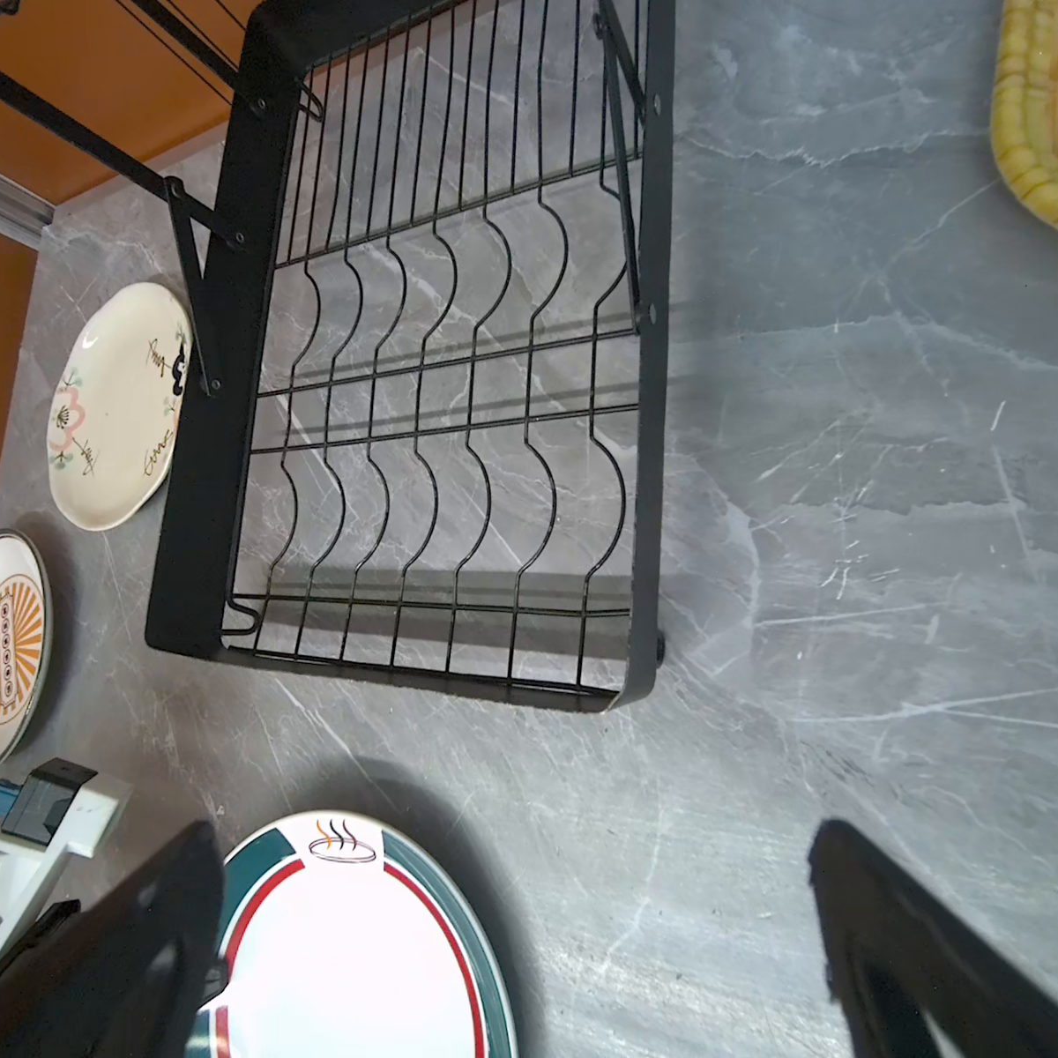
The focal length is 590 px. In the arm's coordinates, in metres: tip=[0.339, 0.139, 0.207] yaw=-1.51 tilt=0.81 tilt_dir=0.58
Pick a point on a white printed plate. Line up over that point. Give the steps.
White printed plate: pixel (355, 949)
Spot straight below the gripper: (722, 729)
Gap right in the image ≈ -0.206 m
Gap up in the image ≈ -0.122 m
Image right, in the arm's axes = (cos(yaw), sin(yaw)) = (cos(-1.51), sin(-1.51)) = (0.061, -0.998)
Image up, in the arm's axes = (-sin(yaw), cos(yaw)) = (0.998, 0.061)
Move = gap right * image right + gap up * image up = -0.206 * (0.061, -0.998) + (-0.122) * (0.998, 0.061) = (-0.134, 0.198) m
Goal = tip + move = (0.339, 0.139) + (-0.134, 0.198) = (0.205, 0.337) m
Length of the move = sqrt((-0.134)^2 + 0.198^2) = 0.239 m
Lined up before moving (within 0.02 m)? 0.239 >= 0.02, so no
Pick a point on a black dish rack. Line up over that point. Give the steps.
Black dish rack: pixel (414, 497)
Spot straight below the gripper: (722, 729)
Gap right in the image ≈ -0.172 m
Gap up in the image ≈ 0.118 m
Image right, in the arm's axes = (cos(yaw), sin(yaw)) = (cos(-1.51), sin(-1.51)) = (0.061, -0.998)
Image up, in the arm's axes = (-sin(yaw), cos(yaw)) = (0.998, 0.061)
Move = gap right * image right + gap up * image up = -0.172 * (0.061, -0.998) + 0.118 * (0.998, 0.061) = (0.107, 0.179) m
Goal = tip + move = (0.339, 0.139) + (0.107, 0.179) = (0.446, 0.318) m
Length of the move = sqrt(0.107^2 + 0.179^2) = 0.209 m
Lined up before moving (within 0.02 m)? 0.209 >= 0.02, so no
